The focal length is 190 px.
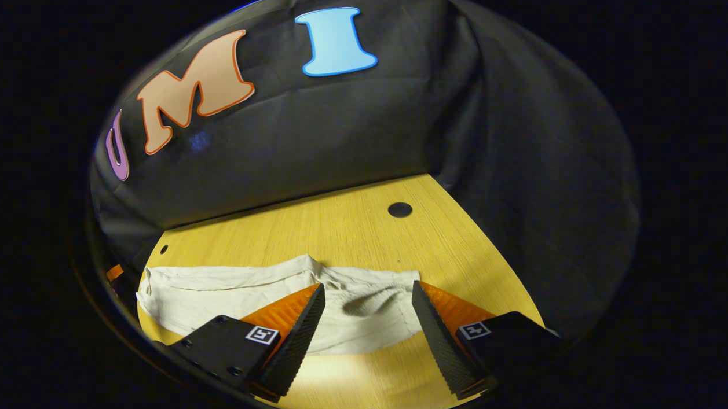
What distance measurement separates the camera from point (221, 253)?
0.336 metres

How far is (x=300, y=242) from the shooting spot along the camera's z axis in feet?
1.193

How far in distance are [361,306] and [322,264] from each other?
0.398ft

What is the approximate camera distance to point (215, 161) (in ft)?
1.057

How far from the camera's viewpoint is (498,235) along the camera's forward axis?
21.42 inches

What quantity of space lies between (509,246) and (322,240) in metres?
0.631

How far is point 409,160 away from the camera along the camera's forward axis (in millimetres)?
466

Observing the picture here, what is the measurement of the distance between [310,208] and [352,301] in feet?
0.988

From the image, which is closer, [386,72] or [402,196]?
[386,72]

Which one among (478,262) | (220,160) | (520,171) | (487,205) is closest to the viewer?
(478,262)

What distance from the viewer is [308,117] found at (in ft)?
1.076

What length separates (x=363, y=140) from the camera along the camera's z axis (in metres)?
0.395

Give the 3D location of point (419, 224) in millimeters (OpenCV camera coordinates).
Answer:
(116, 46, 372)

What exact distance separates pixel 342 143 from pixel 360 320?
1.256 feet

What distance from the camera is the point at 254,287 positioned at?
0.849 feet

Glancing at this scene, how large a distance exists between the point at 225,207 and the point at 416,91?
23.42 inches

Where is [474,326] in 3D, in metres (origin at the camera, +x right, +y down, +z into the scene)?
(0.055, 0.069, 0.060)

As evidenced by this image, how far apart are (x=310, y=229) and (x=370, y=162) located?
23.2 cm

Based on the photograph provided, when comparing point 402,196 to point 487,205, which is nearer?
point 402,196

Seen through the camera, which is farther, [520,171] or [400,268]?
[520,171]

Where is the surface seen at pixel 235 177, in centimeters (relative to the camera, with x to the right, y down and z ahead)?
(-31.7, -7.6, 37.3)

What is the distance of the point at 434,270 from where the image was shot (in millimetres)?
274

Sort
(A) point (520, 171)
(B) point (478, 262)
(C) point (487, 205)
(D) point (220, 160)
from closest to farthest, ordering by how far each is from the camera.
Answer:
(B) point (478, 262)
(D) point (220, 160)
(A) point (520, 171)
(C) point (487, 205)
